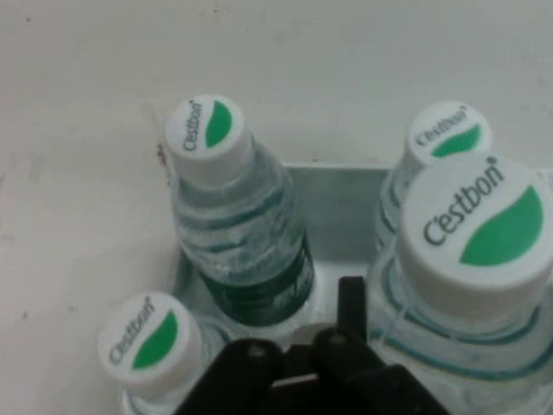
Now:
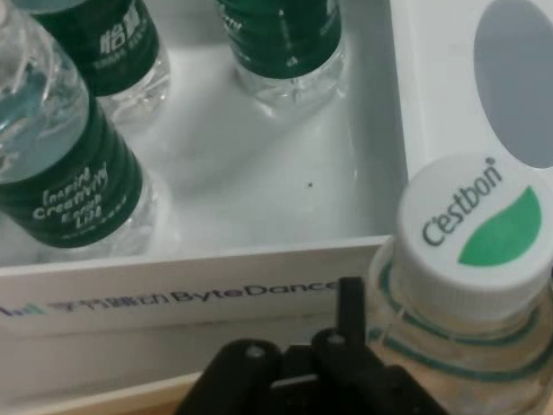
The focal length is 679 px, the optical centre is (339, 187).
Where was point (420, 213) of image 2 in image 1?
moved
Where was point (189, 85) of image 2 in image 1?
[331, 306]
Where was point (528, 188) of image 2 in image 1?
moved
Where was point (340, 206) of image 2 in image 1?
out of view
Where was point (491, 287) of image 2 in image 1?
moved
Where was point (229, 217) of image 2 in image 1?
out of view
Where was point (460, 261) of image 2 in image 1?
moved
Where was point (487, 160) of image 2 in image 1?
moved
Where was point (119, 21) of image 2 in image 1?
[294, 284]
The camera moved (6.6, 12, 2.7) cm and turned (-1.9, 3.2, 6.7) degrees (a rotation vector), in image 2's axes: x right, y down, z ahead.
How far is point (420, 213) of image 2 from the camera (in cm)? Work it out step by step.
Same point in image 1: it moved, so can't triangulate
Depth ≈ 13.7 cm
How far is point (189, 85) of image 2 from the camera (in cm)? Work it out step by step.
Same point in image 1: (331, 306)
Lens distortion: small
Without the rotation = (331, 306) rotated by (1.9, -3.2, -6.7) degrees = (306, 285)
Parallax in y = 285 - 85 = 200 px
Pixels from centre = 285 - 187 = 98 px
Depth = (focal length * move down - pixels from centre * move ahead) / parallax = (679 * 12 - 98 * 2.7) / 200 = (8148 - 264.6) / 200 = 7883.4 / 200 = 39.4 cm
